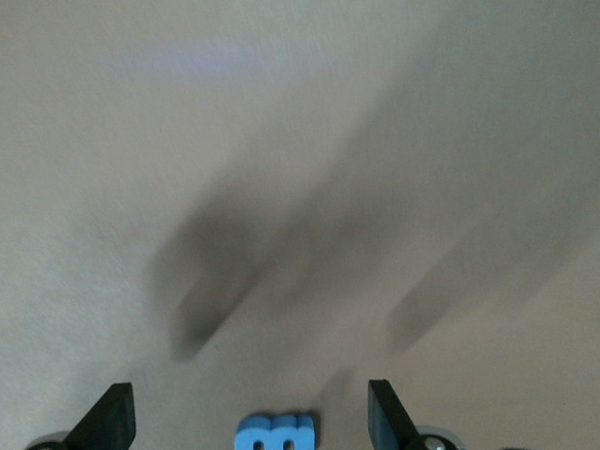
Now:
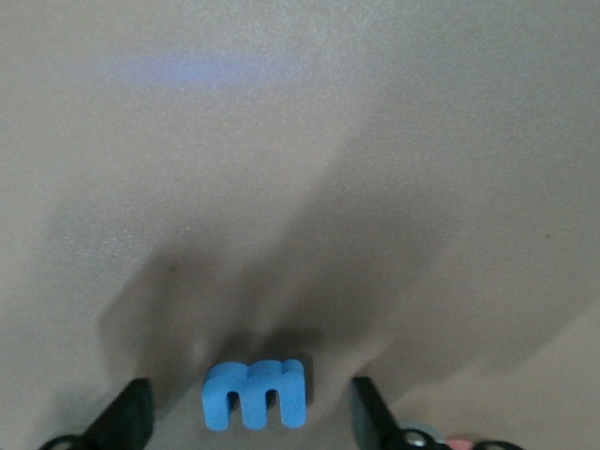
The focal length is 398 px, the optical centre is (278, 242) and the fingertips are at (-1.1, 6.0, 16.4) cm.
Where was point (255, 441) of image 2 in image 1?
out of view
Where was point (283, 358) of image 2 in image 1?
[298, 414]
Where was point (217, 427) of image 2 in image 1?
out of view
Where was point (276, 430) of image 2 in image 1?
out of view
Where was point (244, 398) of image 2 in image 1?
[266, 445]
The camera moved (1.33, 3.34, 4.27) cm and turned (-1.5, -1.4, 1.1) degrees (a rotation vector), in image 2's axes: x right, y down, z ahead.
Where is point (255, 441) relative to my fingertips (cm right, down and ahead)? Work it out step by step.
Match in image 1: out of view, so can't triangulate
Depth ~ 15.5 cm
Right of the camera = (x - centre x) * depth / focal length = (255 - 278) * 15.5 / 398 = -0.9 cm
Down from the camera = (y - centre y) * depth / focal length = (441 - 242) * 15.5 / 398 = 7.8 cm
Offset = (right, down, depth) - fingertips = (-0.9, 7.8, 15.5) - (-1.1, 6.0, 16.4) = (0.2, 1.8, -0.9) cm
Is that point where the fingertips would close? maybe
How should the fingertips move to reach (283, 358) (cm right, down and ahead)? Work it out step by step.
Match in image 1: (298, 414)
Lens distortion: small
Without the rotation = (298, 414) rotated by (1.5, 1.4, -1.1) degrees = (311, 402)
Shift in y = 402 - 358 = 44 px
Pixels from centre = 402 - 242 = 160 px
Depth = (focal length * move down - pixels from centre * move ahead) / shift = (398 * 3.34 - 160 * 4.27) / 44 = (1329.32 - 683.2) / 44 = 646.12 / 44 = 14.7 cm
Right of the camera = (x - centre x) * depth / focal length = (283 - 278) * 14.7 / 398 = 0.2 cm
Down from the camera = (y - centre y) * depth / focal length = (358 - 242) * 14.7 / 398 = 4.3 cm
Offset = (right, down, depth) - fingertips = (0.2, 4.3, 14.7) - (-1.1, 6.0, 16.4) = (1.3, -1.7, -1.7) cm
Is that point where the fingertips would close? no
